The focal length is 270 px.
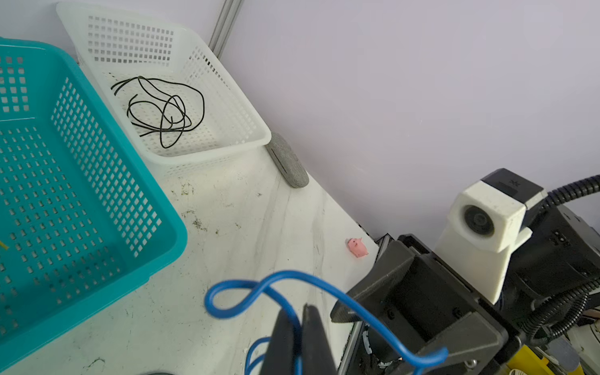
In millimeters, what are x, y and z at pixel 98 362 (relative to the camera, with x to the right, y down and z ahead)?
(-222, 178, 309)

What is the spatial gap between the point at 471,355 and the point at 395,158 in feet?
1.87

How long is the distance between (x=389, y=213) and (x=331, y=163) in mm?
209

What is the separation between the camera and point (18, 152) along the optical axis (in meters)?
0.37

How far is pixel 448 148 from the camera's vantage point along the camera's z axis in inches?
25.06

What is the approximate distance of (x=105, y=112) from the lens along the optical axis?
0.36 m

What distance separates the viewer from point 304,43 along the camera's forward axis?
0.68 metres

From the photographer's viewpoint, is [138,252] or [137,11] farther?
[137,11]

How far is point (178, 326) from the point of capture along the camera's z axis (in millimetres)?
371

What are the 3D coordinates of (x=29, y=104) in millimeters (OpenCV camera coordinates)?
(-397, -115, 388)

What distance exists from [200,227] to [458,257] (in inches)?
15.28

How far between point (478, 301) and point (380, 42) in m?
0.57

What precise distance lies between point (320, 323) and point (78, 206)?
42.6cm

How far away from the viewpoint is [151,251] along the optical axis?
34.8cm

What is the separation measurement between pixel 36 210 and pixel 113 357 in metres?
0.20

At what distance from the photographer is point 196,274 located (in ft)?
1.38

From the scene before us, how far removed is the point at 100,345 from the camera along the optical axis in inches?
12.47

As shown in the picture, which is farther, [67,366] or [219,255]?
[219,255]

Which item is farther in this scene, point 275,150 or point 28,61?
point 275,150

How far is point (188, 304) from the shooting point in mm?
391

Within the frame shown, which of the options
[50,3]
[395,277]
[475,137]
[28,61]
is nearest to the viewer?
[395,277]

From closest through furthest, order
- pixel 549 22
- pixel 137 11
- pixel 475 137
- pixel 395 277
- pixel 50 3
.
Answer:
pixel 395 277 < pixel 50 3 < pixel 549 22 < pixel 137 11 < pixel 475 137

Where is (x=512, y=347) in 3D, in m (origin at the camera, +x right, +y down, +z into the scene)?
(0.138, 0.097, 0.183)
